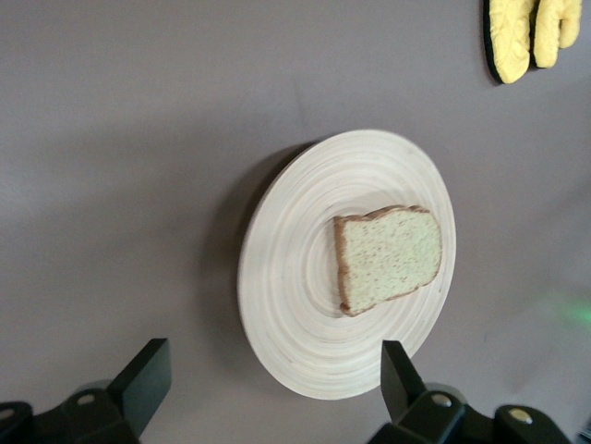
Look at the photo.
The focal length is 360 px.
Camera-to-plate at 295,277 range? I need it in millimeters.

382 mm

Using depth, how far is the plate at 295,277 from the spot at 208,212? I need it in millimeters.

114 mm

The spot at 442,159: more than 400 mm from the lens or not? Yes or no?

yes

